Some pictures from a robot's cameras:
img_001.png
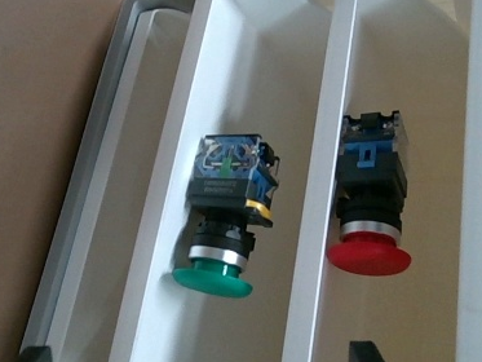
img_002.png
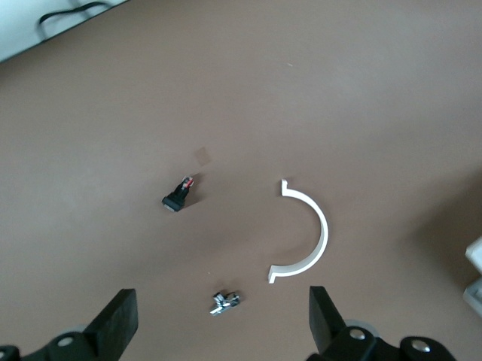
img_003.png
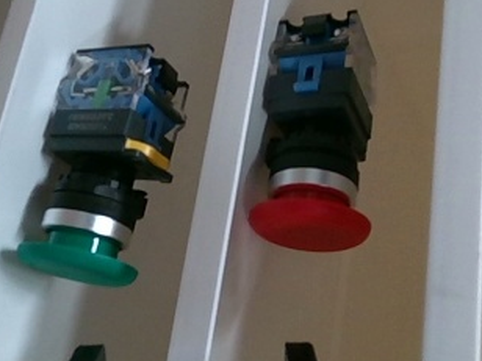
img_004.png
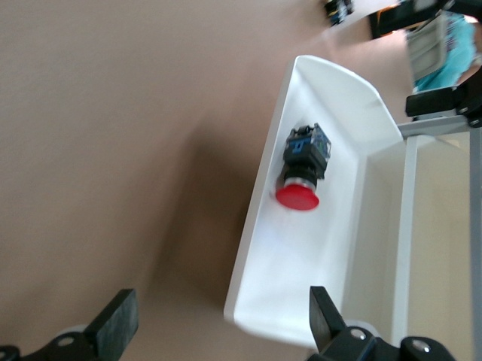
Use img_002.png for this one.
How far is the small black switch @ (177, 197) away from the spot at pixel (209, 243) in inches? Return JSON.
{"estimate_in": 4.4}
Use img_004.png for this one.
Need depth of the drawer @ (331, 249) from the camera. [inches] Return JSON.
{"estimate_in": 13.7}
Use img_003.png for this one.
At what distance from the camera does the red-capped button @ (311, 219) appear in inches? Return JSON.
{"estimate_in": 7.3}
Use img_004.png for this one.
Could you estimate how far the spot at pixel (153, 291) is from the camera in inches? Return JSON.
{"estimate_in": 13.1}
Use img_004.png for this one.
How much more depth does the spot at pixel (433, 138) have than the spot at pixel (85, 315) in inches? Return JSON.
{"estimate_in": 3.3}
